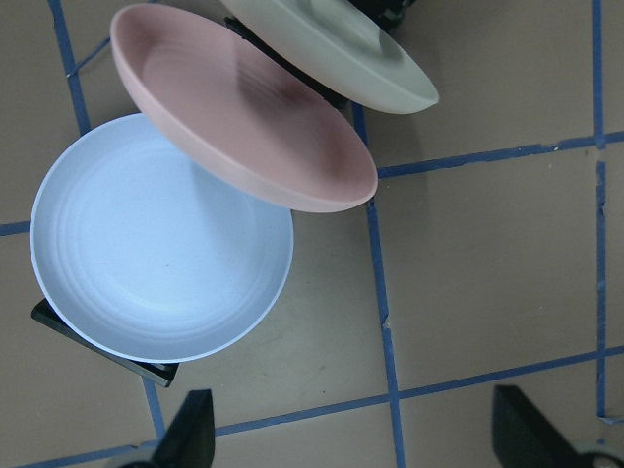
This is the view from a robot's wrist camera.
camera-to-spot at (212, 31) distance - 35.0 cm.
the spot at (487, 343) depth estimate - 49.2 cm.
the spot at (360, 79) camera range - 24.4 cm.
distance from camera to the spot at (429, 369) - 49.0 cm.
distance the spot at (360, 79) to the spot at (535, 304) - 36.3 cm.
